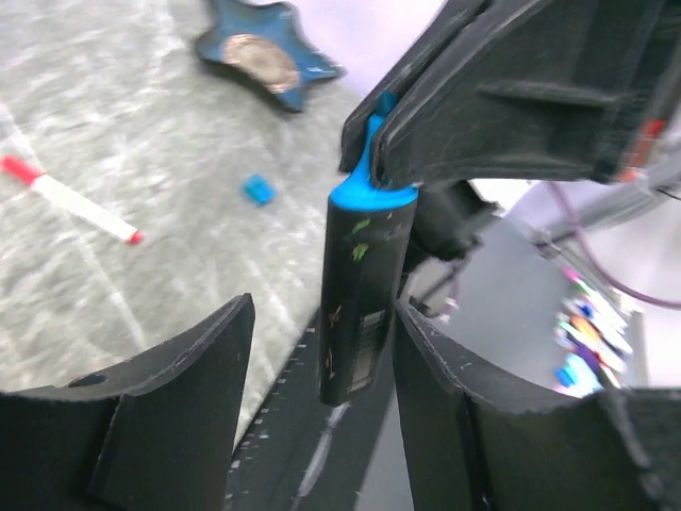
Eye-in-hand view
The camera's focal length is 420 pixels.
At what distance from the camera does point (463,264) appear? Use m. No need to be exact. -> approximately 0.60 m
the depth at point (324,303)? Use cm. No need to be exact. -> approximately 13 cm
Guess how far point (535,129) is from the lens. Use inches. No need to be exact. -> approximately 5 in
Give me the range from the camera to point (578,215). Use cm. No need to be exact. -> approximately 68 cm
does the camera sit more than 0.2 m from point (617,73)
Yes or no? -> no
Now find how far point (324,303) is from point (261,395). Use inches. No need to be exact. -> approximately 11 in
